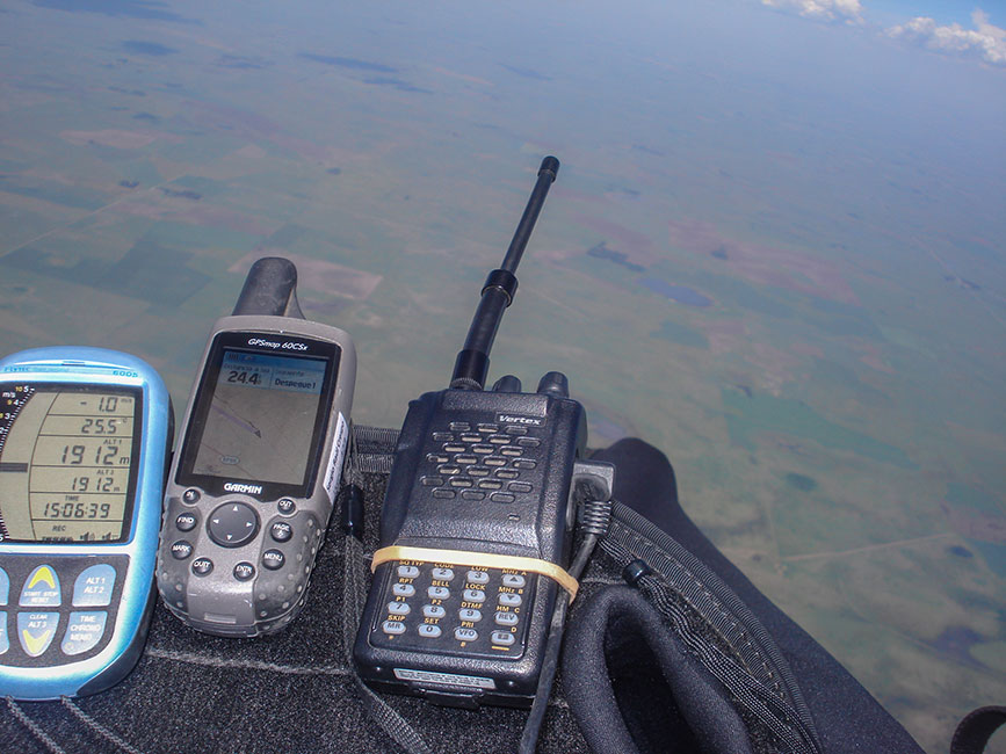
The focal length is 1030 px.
Range to the gps unit @ (255, 472)?

367 mm

Please tell me the depth of the radio keypad @ (454, 609) as seen from the camera.

331 mm

I want the one farther from the camera, the yellow rubber band or the surface at (368, 442).

the surface at (368, 442)

Depth estimate for the black two-way radio @ (479, 523), please.

346 mm

For the log: distance between the black cord @ (557, 625) and the black two-way radio @ (479, 523)?

43 mm

